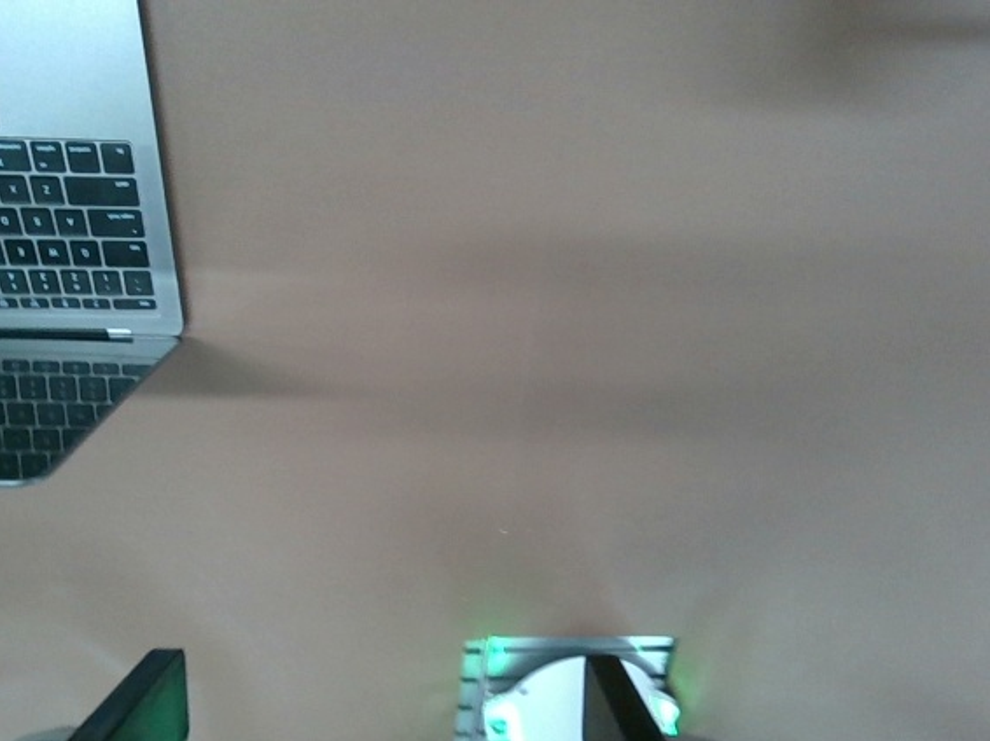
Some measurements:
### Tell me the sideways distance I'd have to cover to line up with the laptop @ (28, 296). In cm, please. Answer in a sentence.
Measured sideways from the fingers, the position of the laptop @ (28, 296) is 24.3 centimeters to the left.

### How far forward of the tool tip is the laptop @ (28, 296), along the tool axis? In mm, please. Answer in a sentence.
The gripper's remaining advance to be level with the laptop @ (28, 296) is 277 millimeters.

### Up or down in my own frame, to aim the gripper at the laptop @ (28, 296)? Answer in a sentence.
In the tool frame, the vertical direction toward the laptop @ (28, 296) is up.

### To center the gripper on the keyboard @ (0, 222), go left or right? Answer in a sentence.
The side of the gripper that the keyboard @ (0, 222) is on is the left.

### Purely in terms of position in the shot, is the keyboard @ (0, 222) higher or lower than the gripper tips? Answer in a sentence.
In the shot, the keyboard @ (0, 222) appears higher than the gripper tips.

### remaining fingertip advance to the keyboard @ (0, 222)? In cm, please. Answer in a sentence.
Only counting the approach direction, the keyboard @ (0, 222) is forward of the fingertip plane by 25.9 centimeters.

